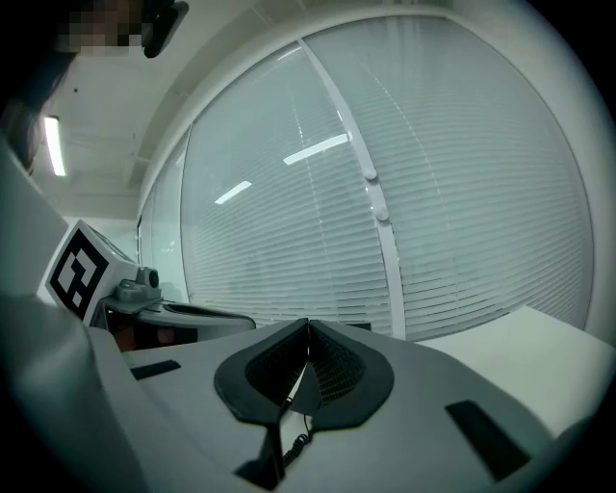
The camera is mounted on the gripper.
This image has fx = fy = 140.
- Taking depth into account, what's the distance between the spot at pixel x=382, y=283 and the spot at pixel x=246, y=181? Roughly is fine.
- 59 centimeters
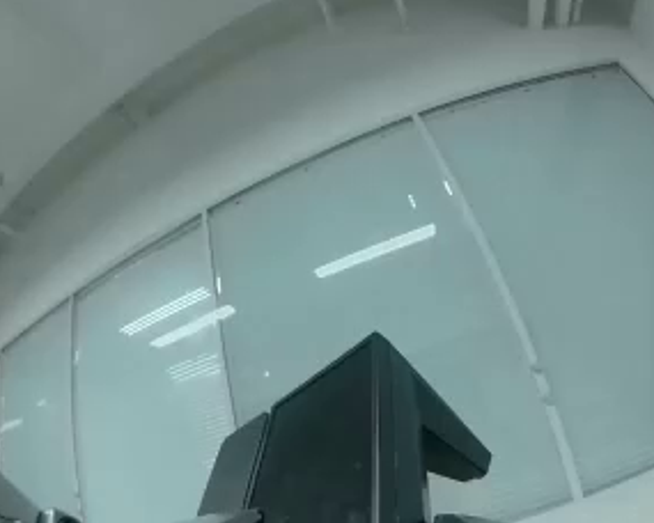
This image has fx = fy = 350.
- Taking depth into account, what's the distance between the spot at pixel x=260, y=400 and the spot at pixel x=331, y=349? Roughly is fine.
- 32 centimeters
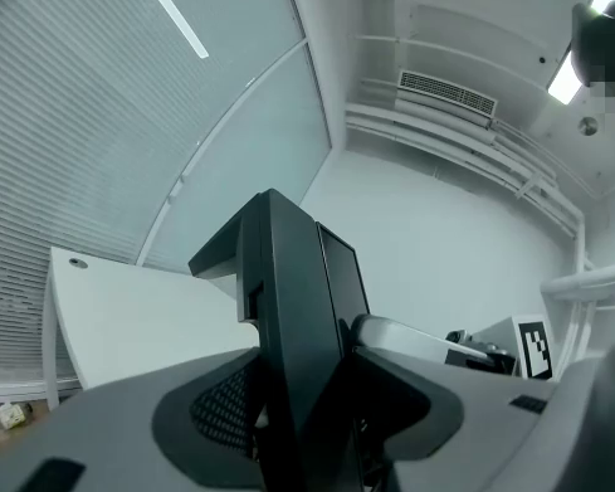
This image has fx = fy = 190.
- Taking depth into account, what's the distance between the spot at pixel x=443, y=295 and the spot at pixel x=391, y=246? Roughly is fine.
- 60 centimeters
